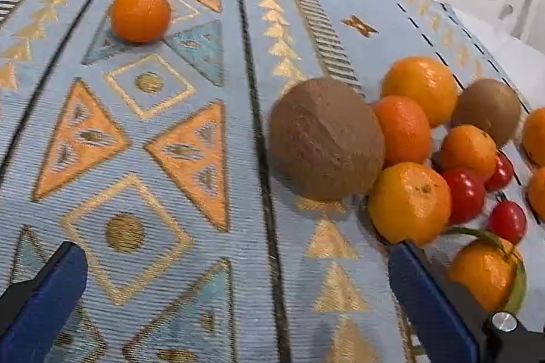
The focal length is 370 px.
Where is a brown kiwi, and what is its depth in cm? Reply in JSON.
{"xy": [325, 140], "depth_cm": 15.8}
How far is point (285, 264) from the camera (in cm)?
15.5
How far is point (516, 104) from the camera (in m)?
0.222
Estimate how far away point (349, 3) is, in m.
0.388
